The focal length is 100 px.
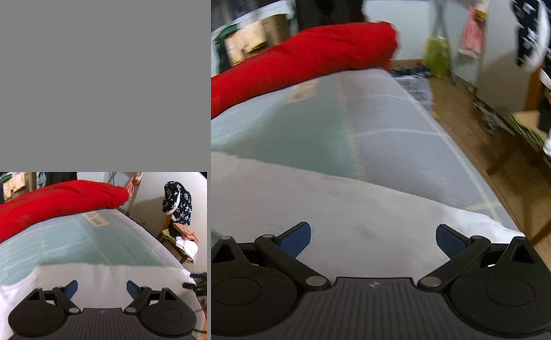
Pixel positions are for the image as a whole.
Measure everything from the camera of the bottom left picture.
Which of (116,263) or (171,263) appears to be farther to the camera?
(171,263)

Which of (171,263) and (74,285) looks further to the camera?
(171,263)

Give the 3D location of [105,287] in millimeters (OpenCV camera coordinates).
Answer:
(7, 66, 218)

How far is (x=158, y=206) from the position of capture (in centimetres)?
103.9

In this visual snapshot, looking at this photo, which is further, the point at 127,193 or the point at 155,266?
the point at 127,193

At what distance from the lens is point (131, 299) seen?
0.657ft

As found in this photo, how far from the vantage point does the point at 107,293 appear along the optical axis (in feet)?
0.681

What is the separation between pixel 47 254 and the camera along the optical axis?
0.830ft

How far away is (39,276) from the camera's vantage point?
19.6 cm

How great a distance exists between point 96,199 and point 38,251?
0.372 m

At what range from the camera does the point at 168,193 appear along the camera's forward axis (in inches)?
21.61

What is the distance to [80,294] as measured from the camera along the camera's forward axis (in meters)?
0.195

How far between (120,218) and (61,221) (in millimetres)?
298

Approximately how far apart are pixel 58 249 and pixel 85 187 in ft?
1.228

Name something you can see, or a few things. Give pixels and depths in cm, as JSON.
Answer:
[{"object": "wooden chair", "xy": [166, 223], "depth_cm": 74.2}, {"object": "mattress", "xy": [90, 244], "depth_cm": 30.8}]

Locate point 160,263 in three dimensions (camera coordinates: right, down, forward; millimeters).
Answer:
(209, 17, 302)

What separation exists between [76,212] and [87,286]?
35.9cm

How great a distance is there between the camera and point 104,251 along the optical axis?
0.300 metres
